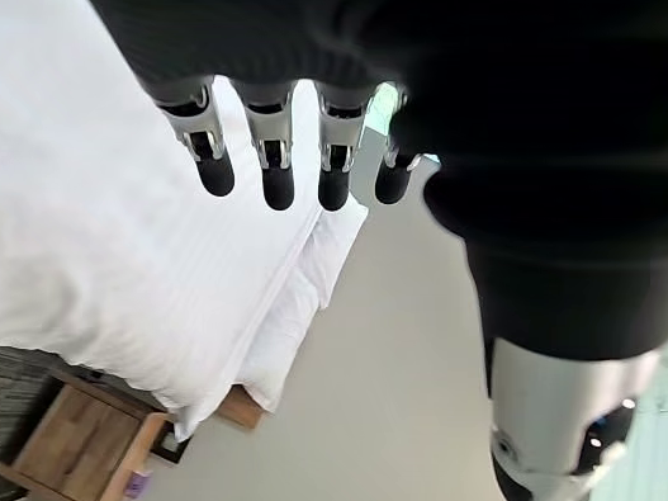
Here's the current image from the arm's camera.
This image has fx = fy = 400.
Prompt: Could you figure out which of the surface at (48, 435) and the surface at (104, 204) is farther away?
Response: the surface at (48, 435)

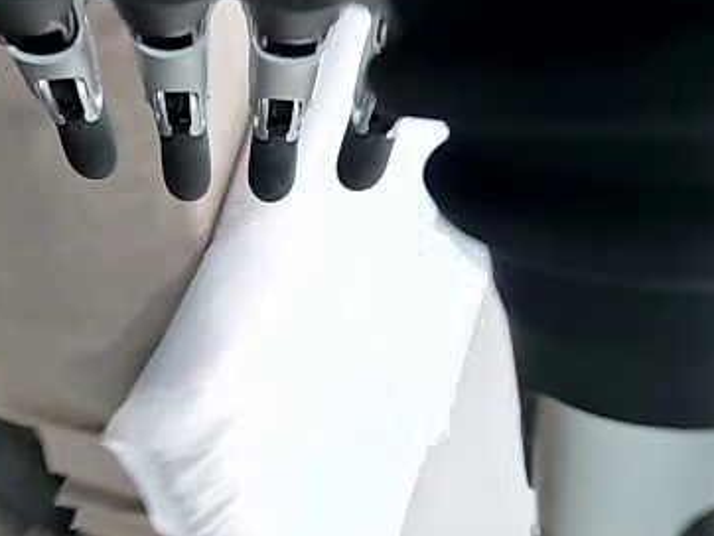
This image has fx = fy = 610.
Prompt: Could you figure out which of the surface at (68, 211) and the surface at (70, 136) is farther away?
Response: the surface at (68, 211)

